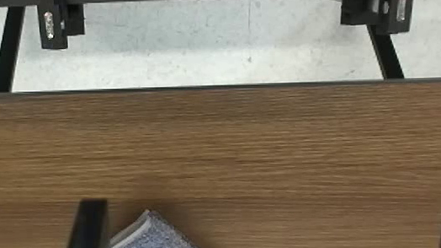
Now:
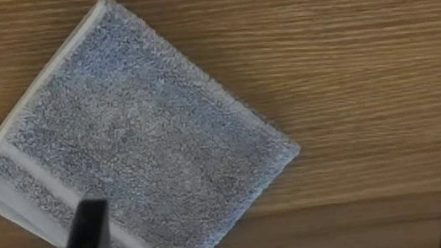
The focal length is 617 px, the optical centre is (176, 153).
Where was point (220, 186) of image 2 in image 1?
out of view
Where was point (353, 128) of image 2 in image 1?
out of view
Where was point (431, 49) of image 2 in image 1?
out of view
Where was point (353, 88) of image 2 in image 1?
out of view
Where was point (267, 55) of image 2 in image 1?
out of view
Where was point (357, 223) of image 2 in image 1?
out of view
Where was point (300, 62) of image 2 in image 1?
out of view
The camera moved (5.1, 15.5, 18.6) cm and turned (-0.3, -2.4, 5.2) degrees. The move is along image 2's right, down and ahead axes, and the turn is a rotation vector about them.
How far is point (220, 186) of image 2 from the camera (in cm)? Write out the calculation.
Same point in image 1: out of view, so can't triangulate
Depth by eye ≈ 43.7 cm
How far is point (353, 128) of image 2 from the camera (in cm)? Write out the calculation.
Same point in image 1: out of view, so can't triangulate
Depth by eye ≈ 44.9 cm
